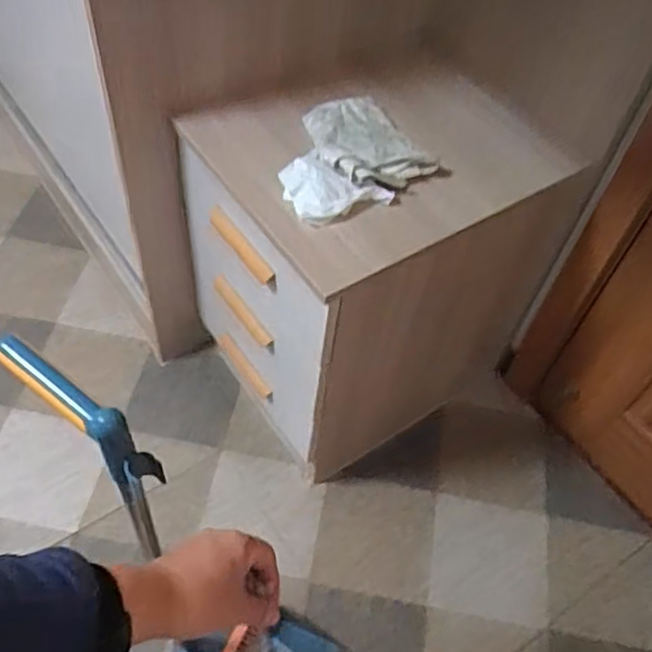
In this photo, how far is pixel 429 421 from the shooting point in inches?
55.45

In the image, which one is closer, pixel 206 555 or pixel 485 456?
pixel 206 555

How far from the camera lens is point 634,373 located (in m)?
1.139

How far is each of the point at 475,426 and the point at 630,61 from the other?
74.5 centimetres

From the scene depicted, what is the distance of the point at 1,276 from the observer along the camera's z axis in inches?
62.65

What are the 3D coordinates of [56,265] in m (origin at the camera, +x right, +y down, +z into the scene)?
(-0.627, -0.141, 1.584)

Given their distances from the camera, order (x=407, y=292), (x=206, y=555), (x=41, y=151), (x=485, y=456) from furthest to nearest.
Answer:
(x=41, y=151), (x=485, y=456), (x=407, y=292), (x=206, y=555)

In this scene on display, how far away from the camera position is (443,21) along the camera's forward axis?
3.339 feet

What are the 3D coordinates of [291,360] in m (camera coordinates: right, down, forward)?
(-0.057, 0.058, 1.135)

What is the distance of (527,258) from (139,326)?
2.777ft

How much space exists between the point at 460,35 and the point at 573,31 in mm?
168

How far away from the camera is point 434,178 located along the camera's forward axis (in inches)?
37.45

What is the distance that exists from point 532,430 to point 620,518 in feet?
0.733

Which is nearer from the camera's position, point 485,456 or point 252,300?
point 252,300

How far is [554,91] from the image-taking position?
3.188 feet

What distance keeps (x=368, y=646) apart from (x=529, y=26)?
1003 millimetres

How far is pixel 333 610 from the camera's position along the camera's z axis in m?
1.176

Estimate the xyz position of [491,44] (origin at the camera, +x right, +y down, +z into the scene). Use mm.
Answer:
(242, -411, 993)

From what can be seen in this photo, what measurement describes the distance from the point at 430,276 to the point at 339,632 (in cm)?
63.9

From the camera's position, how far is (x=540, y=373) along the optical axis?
4.328 ft

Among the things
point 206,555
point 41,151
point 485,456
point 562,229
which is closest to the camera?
point 206,555

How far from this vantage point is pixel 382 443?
4.494ft

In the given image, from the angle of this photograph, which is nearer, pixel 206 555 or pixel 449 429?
pixel 206 555
